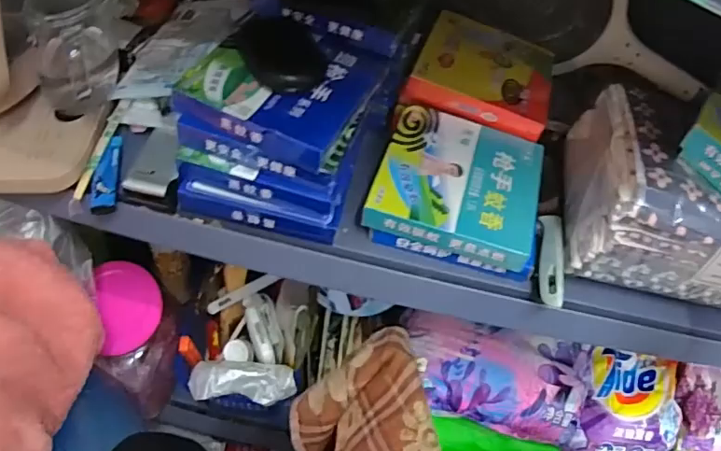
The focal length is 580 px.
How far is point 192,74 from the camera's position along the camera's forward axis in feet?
1.444

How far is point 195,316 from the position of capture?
2.361 ft

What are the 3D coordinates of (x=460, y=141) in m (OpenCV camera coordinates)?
(0.088, -0.076, 0.513)

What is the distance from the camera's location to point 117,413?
539 mm

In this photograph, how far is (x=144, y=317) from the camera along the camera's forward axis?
2.007ft

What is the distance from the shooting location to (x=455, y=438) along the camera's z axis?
2.197ft

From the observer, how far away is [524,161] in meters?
0.504

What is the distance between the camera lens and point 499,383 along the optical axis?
2.105 feet

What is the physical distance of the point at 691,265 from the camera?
435 millimetres

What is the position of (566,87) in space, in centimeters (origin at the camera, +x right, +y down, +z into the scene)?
(24.7, -17.3, 66.6)

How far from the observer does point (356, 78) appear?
473 mm
